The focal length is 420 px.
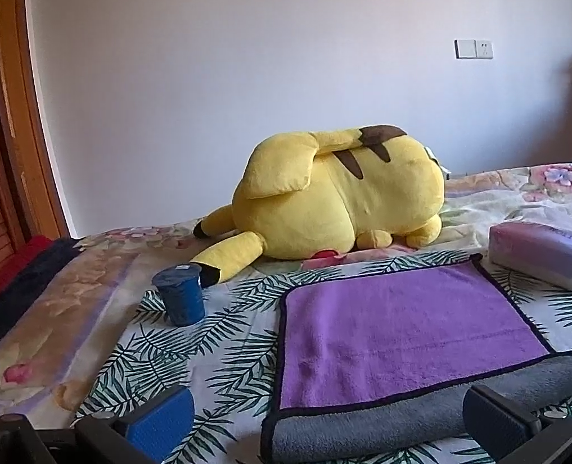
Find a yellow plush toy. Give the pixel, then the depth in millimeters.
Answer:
(339, 201), 716 millimeters

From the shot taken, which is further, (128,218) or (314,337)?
(128,218)

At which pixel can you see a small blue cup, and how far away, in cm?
[181,294], 52.1 cm

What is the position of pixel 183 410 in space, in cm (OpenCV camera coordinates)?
(-3.5, 5.7, 12.7)

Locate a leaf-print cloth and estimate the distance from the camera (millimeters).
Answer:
[226, 347], 473 millimeters

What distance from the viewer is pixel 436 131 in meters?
1.671

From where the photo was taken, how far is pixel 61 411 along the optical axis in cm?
41.2

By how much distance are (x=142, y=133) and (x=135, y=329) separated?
4.564 ft

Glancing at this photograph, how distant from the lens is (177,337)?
0.510 m

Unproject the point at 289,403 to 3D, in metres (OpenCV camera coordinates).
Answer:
(0.002, 0.154, 0.355)

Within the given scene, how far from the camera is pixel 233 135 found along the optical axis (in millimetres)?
1728

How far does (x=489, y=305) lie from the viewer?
45.3 cm

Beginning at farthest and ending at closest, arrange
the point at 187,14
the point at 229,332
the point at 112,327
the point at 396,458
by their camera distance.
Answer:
the point at 187,14 → the point at 112,327 → the point at 229,332 → the point at 396,458

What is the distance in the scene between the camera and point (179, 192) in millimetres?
1817

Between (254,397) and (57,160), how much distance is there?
1840 millimetres

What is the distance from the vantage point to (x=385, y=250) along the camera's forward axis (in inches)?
28.12

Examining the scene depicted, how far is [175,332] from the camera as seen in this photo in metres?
0.524

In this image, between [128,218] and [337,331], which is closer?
[337,331]

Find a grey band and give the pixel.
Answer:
(418, 420)

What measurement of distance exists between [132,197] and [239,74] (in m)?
0.721

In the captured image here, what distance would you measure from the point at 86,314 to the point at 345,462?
0.499 meters

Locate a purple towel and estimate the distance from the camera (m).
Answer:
(395, 330), 0.441 m

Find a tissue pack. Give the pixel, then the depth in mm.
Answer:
[547,251], 473 mm
